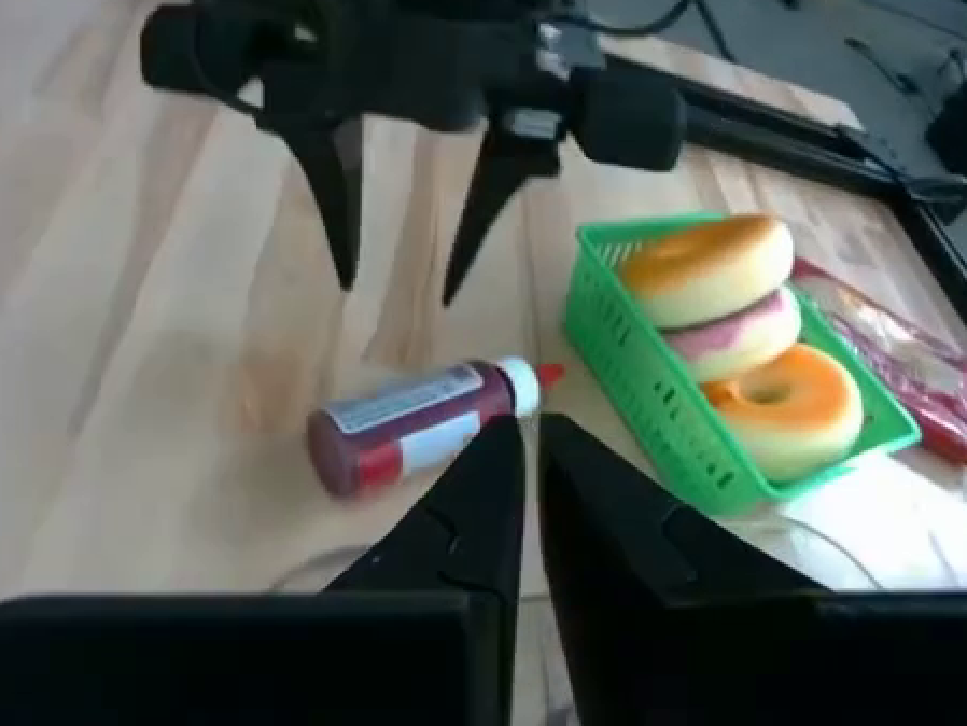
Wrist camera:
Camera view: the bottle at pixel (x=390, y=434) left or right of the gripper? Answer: left
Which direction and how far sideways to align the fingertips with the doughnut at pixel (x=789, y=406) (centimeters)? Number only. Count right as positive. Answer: +12.8
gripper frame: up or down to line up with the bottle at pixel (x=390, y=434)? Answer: down
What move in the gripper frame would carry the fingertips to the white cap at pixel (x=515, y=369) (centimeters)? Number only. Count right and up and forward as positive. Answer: (+0.6, -6.4, +17.7)
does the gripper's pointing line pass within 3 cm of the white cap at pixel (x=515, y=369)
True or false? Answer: False.
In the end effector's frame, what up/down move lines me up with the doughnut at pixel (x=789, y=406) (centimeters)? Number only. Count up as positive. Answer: -8.4
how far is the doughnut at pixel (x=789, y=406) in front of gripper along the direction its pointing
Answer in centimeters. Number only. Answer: 18.3
